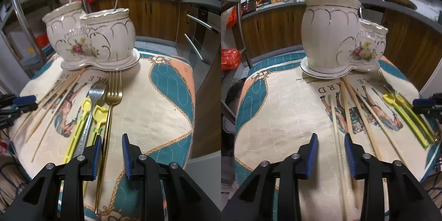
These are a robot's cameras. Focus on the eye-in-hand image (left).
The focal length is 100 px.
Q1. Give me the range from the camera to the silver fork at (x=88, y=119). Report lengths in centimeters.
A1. 14.8 centimeters.

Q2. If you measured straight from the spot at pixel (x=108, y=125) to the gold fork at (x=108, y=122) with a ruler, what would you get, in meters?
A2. 0.005 meters.

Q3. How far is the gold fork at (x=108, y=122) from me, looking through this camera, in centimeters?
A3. 14.0 centimeters.

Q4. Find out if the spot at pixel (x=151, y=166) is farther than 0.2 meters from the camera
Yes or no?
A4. No.

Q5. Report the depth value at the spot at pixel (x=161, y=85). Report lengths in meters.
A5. 0.162 meters.

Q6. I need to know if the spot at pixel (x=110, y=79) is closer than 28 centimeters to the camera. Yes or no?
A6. Yes.

